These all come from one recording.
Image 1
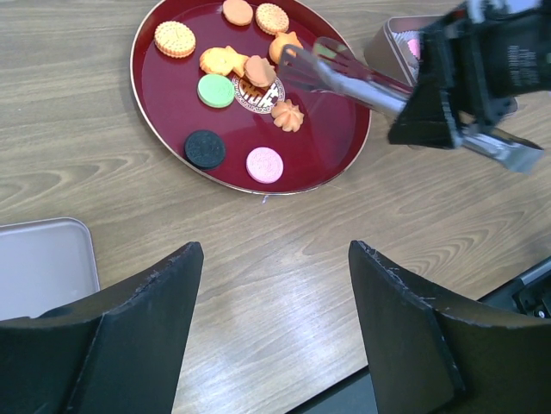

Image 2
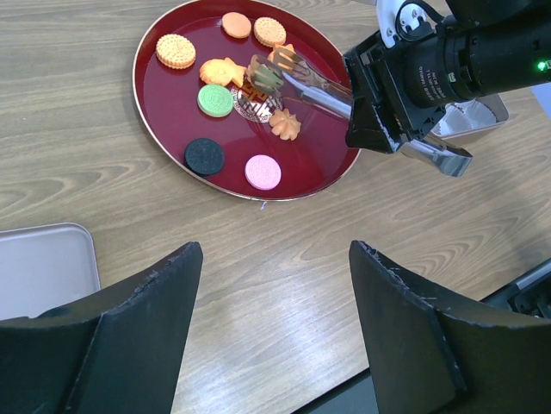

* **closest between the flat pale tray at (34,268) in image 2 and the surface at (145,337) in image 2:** The surface at (145,337) in image 2.
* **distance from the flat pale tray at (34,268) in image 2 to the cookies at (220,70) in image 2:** 295 mm.
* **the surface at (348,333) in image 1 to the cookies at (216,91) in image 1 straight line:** 318 mm.
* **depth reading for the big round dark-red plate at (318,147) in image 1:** 429 mm.
